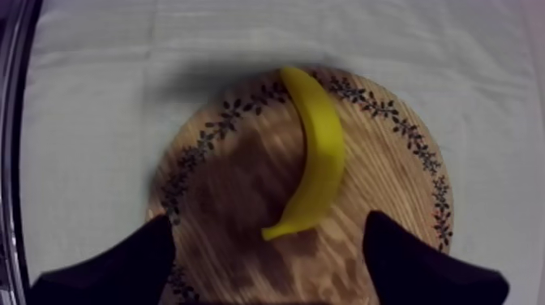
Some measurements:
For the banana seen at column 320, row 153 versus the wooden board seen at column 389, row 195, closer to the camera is the banana.
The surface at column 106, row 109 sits 25.2 centimetres from the camera.
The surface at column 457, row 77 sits 31.5 centimetres from the camera.
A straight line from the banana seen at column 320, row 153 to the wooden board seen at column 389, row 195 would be 9.4 centimetres long.
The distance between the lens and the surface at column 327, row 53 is 29.0 centimetres.
